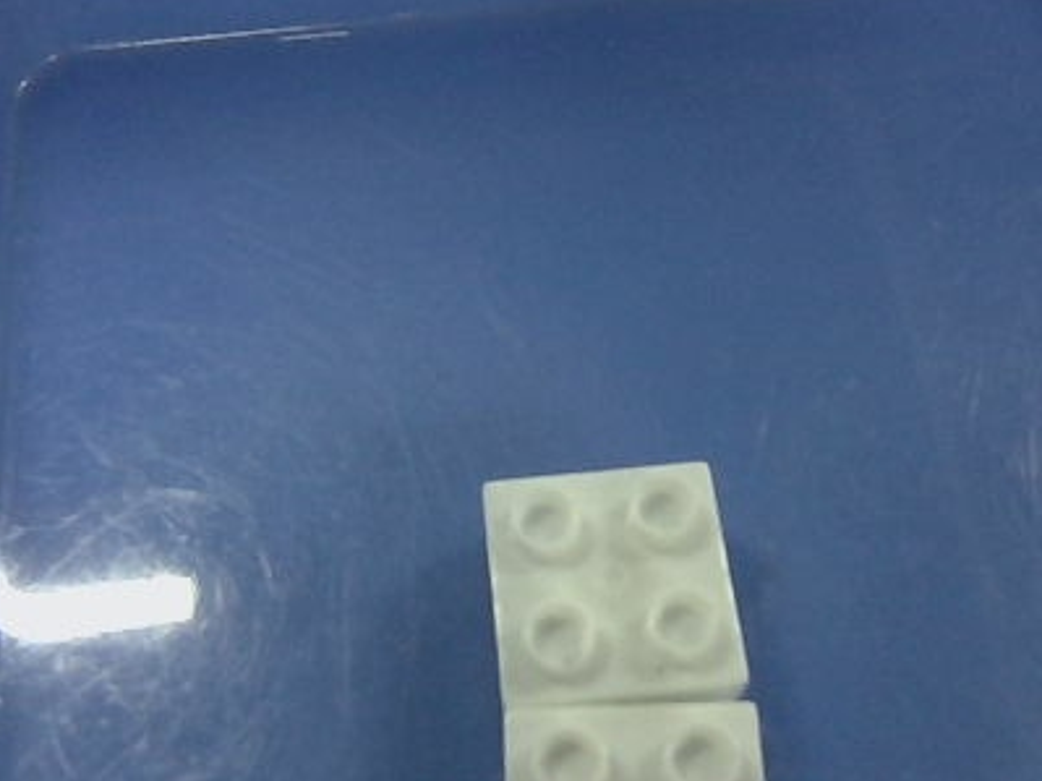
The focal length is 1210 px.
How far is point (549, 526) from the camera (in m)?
0.162
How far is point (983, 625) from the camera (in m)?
0.178
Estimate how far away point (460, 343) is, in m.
0.198
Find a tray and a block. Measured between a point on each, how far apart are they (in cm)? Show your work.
Tray: pixel (265, 184), depth: about 21.3 cm
Block: pixel (607, 560), depth: about 16.0 cm
Gap across the image: about 8.4 cm
Depth gap = 21.3 - 16.0 = 5.3 cm
Straight-line distance = sqrt(gap across the image^2 + depth gap^2) = sqrt(8.4^2 + 5.3^2) = 9.9 cm
